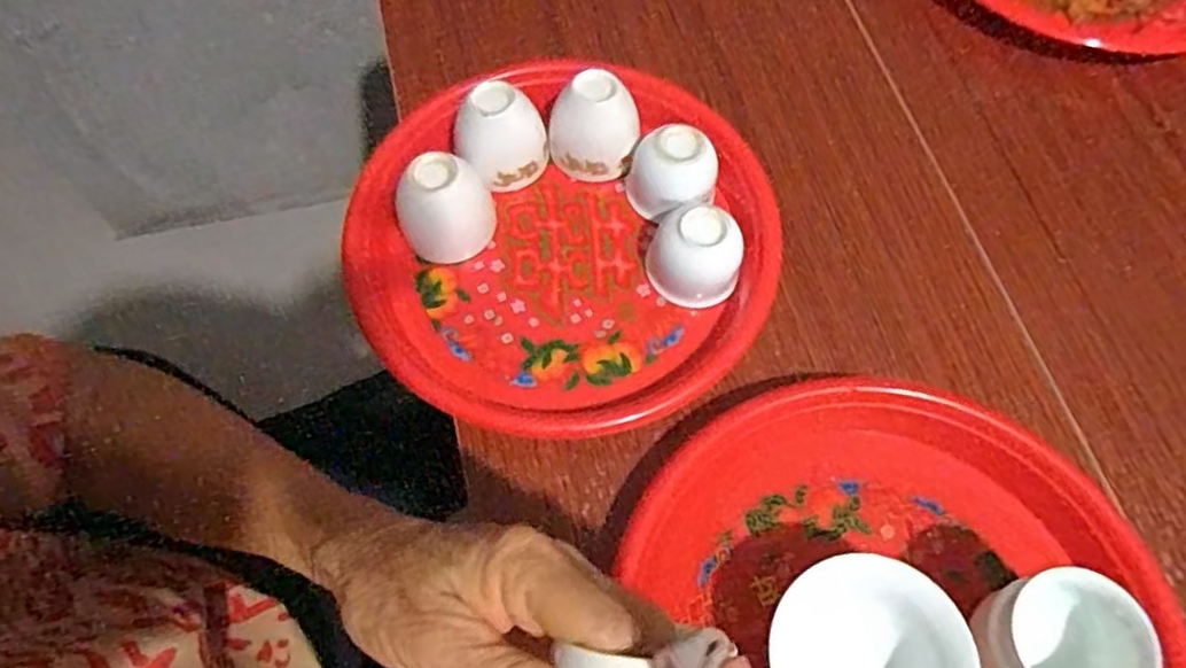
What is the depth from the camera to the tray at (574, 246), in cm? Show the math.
Edges: (341, 252), (781, 252)
Physical size across the line of sight: about 24.9 cm
Apparent size = 781 - 341 = 440 px
Focal length: about 760 px
Depth = focal length * physical size / apparent size = 760 * 24.9 / 440 = 43.0 cm
